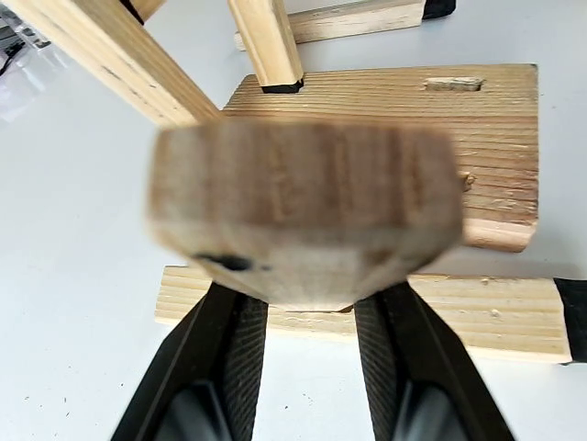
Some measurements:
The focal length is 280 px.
The surface at x=199, y=308 sits 6.8 cm from the camera.
Relative to the camera, the surface at x=503, y=176 sits at a depth of 15.1 cm.
The surface at x=282, y=15 appears at a camera distance of 20.7 cm.
The nearer to the camera, of the surface at x=355, y=92 and the surface at x=561, y=353, is the surface at x=561, y=353.
Along the camera's viewing axis, the surface at x=14, y=388 is 20.0 cm out.
A string stretched from the surface at x=14, y=388 to the surface at x=98, y=336 would measure 7.4 cm.
The distance from the camera to the surface at x=98, y=336 comes out to 20.5 cm.
